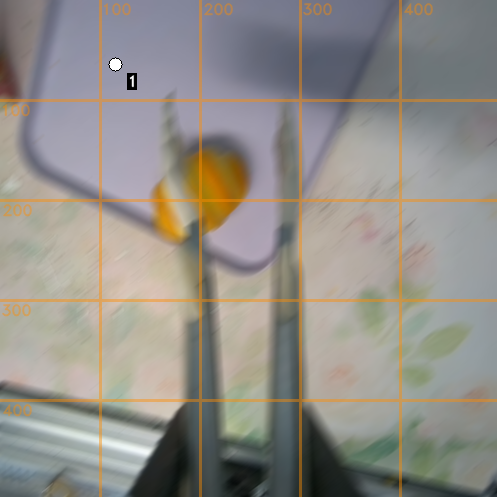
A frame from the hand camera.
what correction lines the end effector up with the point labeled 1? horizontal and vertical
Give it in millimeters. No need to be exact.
109 mm left; 122 mm up
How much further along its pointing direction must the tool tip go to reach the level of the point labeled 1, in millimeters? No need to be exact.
242 mm
